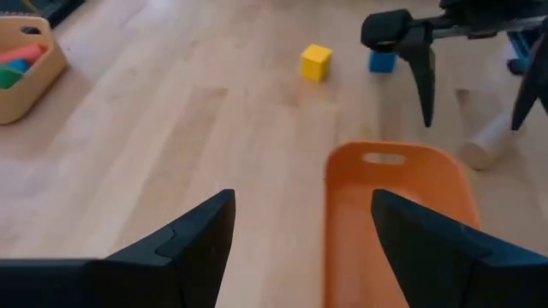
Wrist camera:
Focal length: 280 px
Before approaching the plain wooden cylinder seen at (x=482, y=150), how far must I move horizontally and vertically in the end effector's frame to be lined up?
Right 19.1 centimeters, then down 3.0 centimeters.
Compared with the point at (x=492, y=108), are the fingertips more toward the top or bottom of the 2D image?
Bottom.
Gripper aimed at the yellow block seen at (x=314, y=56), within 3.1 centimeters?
No.
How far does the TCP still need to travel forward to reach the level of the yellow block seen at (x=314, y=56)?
Roughly 27.8 centimeters.
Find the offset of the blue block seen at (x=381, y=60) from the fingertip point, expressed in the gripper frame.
Right 12.6 centimeters, then up 5.1 centimeters, then forward 28.4 centimeters.
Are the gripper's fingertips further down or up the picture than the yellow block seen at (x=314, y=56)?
Down.
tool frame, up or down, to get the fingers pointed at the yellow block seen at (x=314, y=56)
Up.
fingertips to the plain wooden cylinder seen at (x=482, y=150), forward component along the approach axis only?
Roughly 15.8 centimeters.
